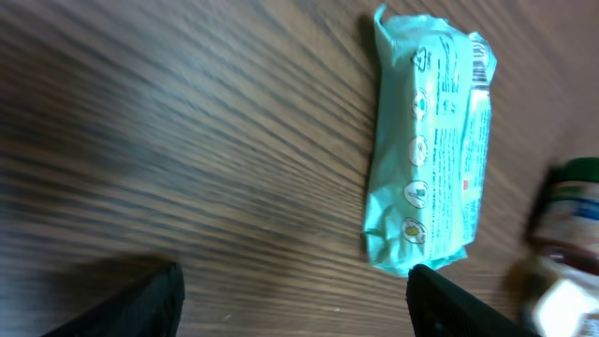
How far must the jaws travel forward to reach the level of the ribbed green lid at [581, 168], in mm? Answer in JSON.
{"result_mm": 173}
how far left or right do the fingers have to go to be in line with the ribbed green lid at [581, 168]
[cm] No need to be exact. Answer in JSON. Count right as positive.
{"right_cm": 25}
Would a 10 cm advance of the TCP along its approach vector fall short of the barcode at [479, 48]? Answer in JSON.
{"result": false}
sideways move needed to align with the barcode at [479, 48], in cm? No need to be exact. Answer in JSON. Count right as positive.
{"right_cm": 8}
